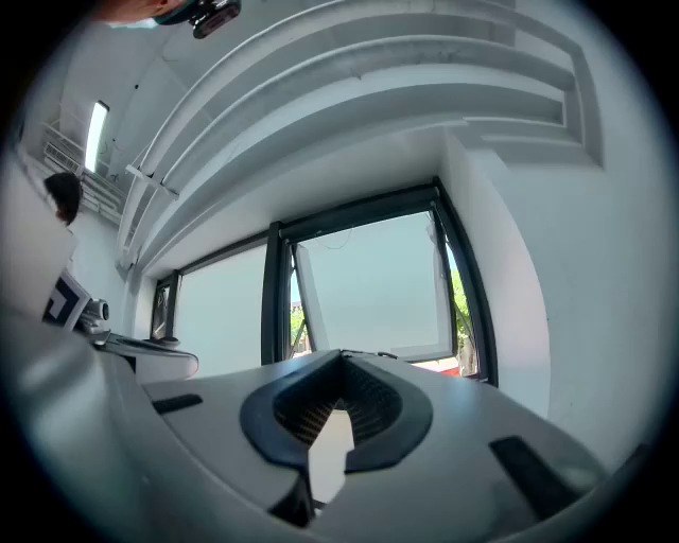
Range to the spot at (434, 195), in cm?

63.3 centimeters

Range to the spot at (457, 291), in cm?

66.7 centimeters

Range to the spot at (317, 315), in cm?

92.5 centimeters

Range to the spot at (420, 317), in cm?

75.9 centimeters

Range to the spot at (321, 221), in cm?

78.8 centimeters

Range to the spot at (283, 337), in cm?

70.6 centimeters

